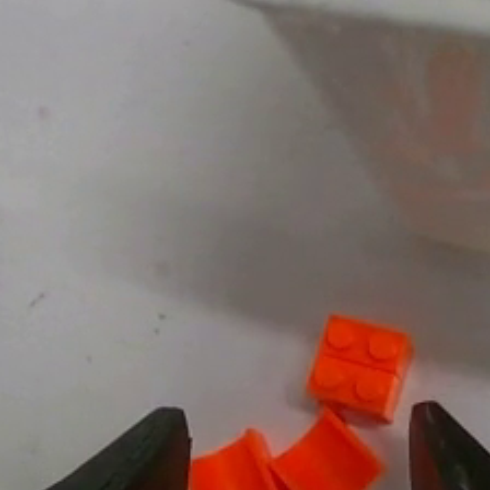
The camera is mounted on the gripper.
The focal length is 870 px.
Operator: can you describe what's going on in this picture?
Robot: it's a view down onto a pale, slightly marked surface with some bright orange toy-like pieces near the bottom, including a studded brick. two dark gripper fingers poke in at the bottom, and part of a cloudy, see-through container shows at the top right.
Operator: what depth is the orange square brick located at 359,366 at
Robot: 16.0 cm
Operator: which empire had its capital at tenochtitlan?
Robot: that was the aztec empire.
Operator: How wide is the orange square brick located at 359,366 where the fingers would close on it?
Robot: 1.7 cm
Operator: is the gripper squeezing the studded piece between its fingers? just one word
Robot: no
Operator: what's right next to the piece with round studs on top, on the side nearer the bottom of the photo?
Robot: there are smooth, curved orange pieces right next to it.
